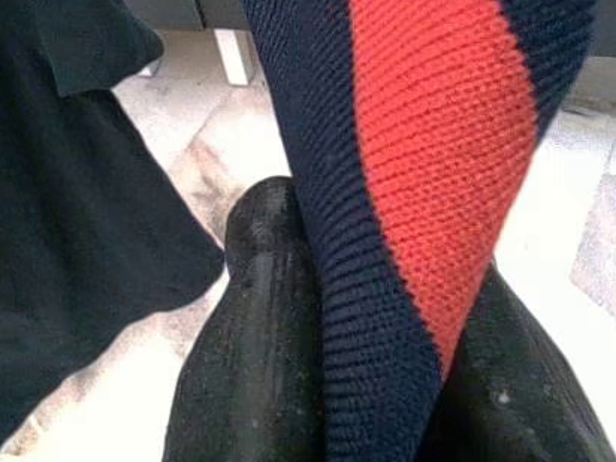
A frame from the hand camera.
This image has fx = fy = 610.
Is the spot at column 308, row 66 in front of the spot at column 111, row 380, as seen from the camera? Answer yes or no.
yes
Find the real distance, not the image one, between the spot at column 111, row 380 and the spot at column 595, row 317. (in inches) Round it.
25 in
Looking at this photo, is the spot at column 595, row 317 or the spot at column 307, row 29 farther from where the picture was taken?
the spot at column 595, row 317
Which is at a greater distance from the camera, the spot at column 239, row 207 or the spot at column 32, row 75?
the spot at column 32, row 75
